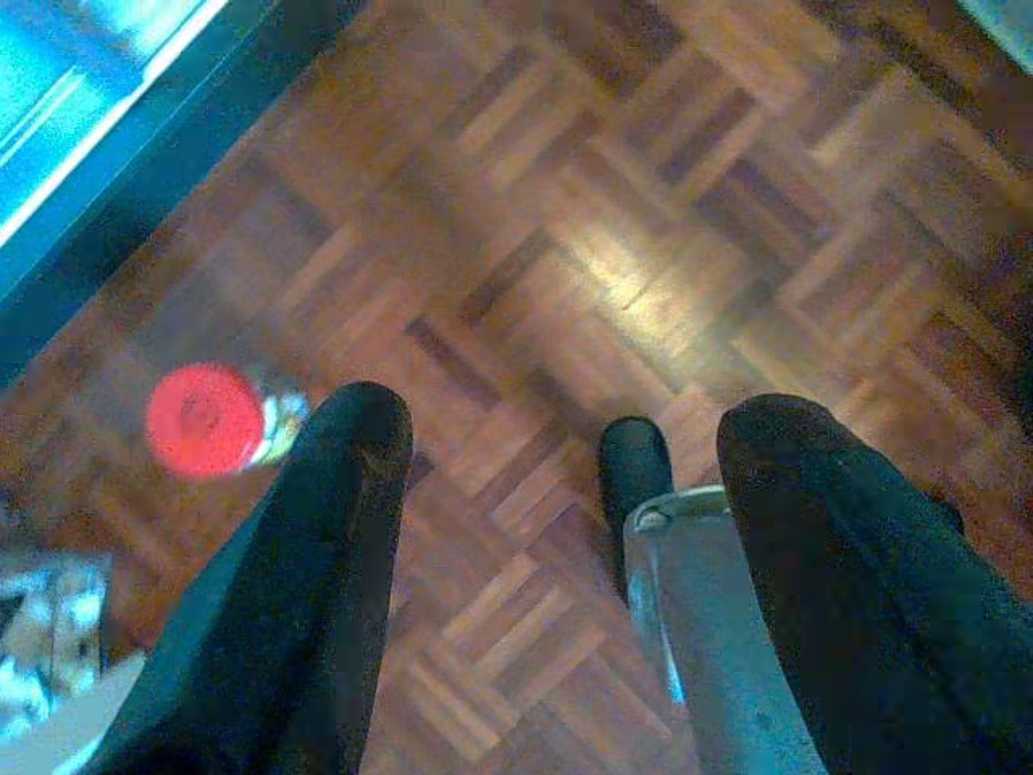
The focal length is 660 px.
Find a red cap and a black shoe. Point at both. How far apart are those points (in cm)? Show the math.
Red cap: pixel (205, 423), depth: about 55.2 cm
Black shoe: pixel (636, 475), depth: about 60.5 cm
Gap across the image: about 37.4 cm
Depth gap = 60.5 - 55.2 = 5.3 cm
Straight-line distance = sqrt(gap across the image^2 + depth gap^2) = sqrt(37.4^2 + 5.3^2) = 37.8 cm
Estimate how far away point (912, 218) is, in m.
0.64
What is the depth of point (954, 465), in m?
0.64
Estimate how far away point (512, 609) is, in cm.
66.4
